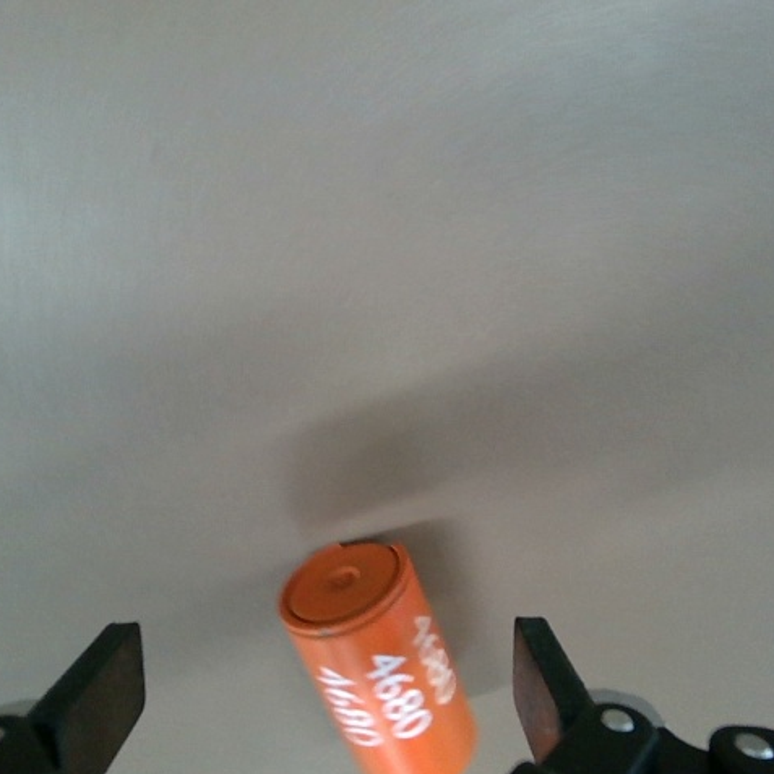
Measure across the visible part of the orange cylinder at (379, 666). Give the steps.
True size ≈ 4.4 cm
Edge pixels: (318, 692), (442, 641)
Size in pixels = √((442 − 318)² + (692 − 641)²) = 134 px
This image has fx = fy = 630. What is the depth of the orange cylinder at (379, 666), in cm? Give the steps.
Distance = focal length × true size / size in pixels = 630 × 4.4 / 134 = 20.7 cm
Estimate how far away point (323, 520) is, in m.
0.22
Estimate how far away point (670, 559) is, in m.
0.23
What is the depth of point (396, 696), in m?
0.20
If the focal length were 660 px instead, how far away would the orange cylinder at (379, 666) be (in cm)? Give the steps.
Distance = focal length × true size / size in pixels = 660 × 4.4 / 134 = 21.7 cm
